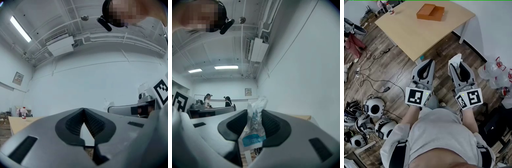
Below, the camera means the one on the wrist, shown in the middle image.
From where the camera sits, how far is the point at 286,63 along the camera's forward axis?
1069mm

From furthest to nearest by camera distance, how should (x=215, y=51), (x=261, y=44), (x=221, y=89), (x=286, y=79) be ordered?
(x=221, y=89) → (x=215, y=51) → (x=261, y=44) → (x=286, y=79)

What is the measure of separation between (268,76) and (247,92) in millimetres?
2029

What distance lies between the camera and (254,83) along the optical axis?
12.227 ft

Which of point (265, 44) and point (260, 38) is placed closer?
point (260, 38)

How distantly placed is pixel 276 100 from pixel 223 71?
3673mm

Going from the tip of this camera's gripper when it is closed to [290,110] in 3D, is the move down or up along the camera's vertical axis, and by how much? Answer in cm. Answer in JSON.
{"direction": "down", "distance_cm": 53.6}

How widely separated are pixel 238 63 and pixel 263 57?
1469mm

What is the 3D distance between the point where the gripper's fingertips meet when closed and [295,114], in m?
1.22

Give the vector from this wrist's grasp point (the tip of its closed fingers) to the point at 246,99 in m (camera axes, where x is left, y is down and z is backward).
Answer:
(0.644, 1.029, -3.128)

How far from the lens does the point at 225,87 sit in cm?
316.2

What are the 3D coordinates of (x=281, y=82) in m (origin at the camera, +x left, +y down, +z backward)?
(-0.703, -0.052, -1.308)

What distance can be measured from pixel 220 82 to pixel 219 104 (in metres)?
1.63

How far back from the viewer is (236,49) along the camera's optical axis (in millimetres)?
2006

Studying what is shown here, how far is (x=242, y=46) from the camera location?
5.012 feet

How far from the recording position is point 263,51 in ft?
5.59

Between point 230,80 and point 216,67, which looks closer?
point 216,67

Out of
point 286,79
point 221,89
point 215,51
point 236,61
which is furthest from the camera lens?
point 221,89

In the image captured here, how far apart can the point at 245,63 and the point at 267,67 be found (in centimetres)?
129.6

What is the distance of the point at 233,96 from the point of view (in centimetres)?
311.0

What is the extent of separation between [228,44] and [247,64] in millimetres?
1444

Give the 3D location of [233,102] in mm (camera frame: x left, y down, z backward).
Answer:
(1499, 1241, -3012)

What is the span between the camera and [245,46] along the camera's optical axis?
1.57 metres

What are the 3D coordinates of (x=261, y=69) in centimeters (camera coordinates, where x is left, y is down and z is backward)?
(-31.6, -86.6, -280.0)

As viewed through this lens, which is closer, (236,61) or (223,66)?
(223,66)

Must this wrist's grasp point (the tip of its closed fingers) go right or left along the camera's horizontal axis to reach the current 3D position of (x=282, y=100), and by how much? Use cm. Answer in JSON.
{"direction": "right", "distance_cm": 73.1}

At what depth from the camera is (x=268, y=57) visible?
78.97 inches
